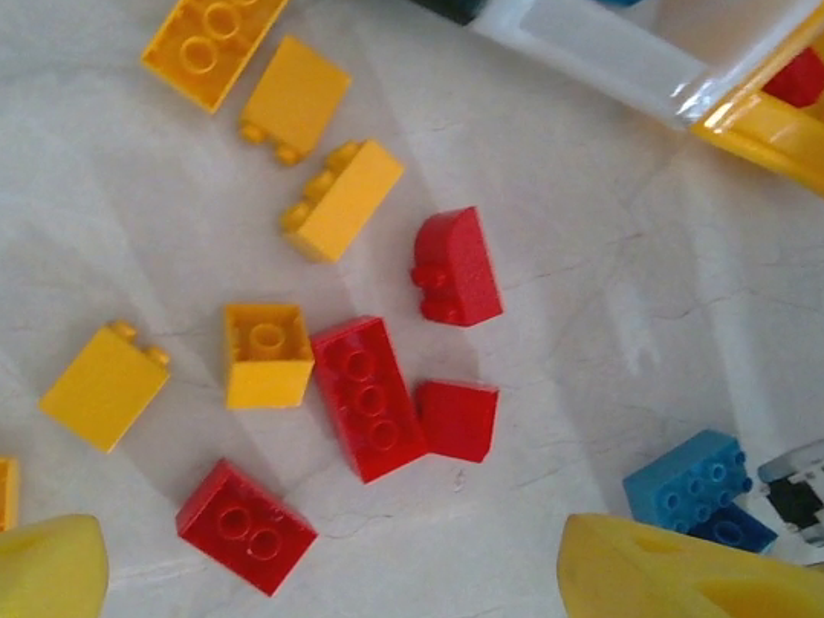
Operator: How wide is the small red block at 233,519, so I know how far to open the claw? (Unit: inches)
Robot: My estimate is 1.3 inches.
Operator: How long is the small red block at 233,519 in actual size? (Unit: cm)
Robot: About 5.0 centimetres.
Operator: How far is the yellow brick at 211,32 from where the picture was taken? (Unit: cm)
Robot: Somewhere near 22.0 centimetres.
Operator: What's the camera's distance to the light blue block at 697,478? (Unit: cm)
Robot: It's 30.8 centimetres away.
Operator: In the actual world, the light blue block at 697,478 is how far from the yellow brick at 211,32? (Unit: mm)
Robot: The distance is about 313 millimetres.
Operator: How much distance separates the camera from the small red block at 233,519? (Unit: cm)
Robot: I'd say 23.9 centimetres.
